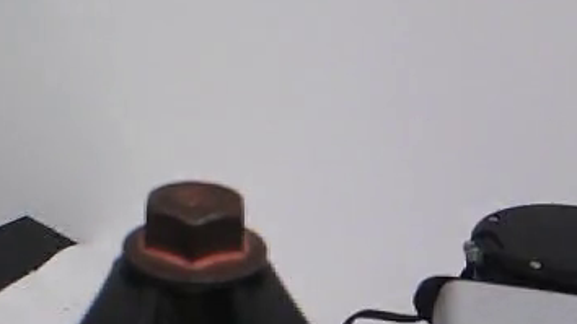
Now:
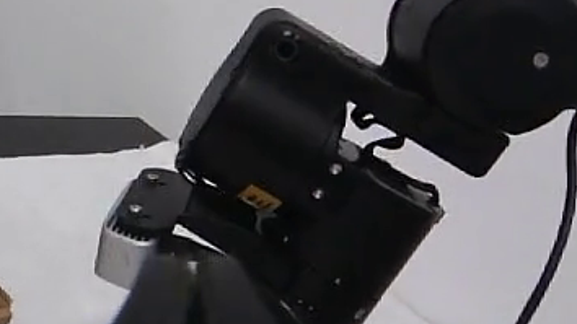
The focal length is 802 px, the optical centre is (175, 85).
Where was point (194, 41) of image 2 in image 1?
[71, 122]
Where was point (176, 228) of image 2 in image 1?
out of view
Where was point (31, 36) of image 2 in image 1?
out of view
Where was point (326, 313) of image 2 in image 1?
on the gripper
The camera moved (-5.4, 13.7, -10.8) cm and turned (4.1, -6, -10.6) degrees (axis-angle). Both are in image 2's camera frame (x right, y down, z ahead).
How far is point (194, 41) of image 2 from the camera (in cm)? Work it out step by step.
Same point in image 1: (71, 122)
Lens distortion: small
With the camera's turn undone = (71, 122) rotated by (-4.1, 6, 10.6) degrees = (145, 167)
Disparity in y = 167 - 41 = 126 px
Pixels from centre = 167 - 85 = 82 px
Depth = (focal length * move down - pixels from centre * move ahead) / disparity = (802 * 13.7 - 82 * (-10.8)) / 126 = (10987.4 - (-885.6)) / 126 = 11873 / 126 = 94.2 cm
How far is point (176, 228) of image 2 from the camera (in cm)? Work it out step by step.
Same point in image 1: out of view, so can't triangulate
Estimated depth ≈ 34.4 cm
